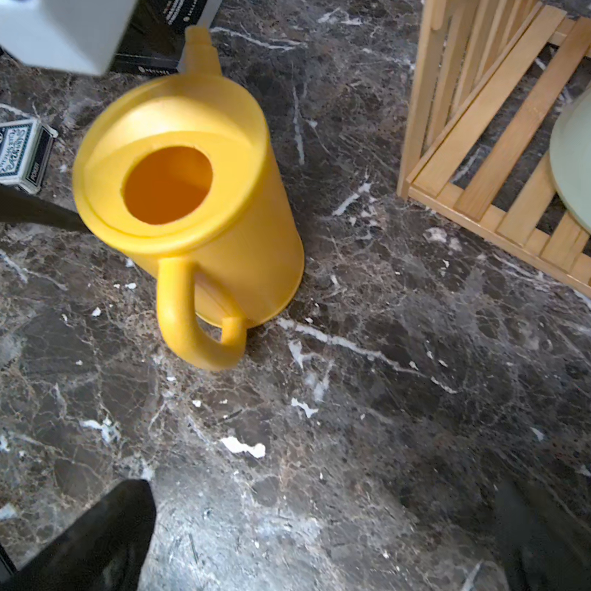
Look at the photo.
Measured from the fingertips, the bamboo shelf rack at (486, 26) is 25.7 cm away.
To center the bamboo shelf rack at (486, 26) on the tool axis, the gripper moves 10.0 cm right and 12.2 cm up.
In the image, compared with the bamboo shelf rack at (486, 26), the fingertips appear lower.
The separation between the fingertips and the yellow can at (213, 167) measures 12.3 cm.
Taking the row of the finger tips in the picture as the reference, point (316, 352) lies above it.
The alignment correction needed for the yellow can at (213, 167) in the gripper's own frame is 4.6 cm left and 6.2 cm up.
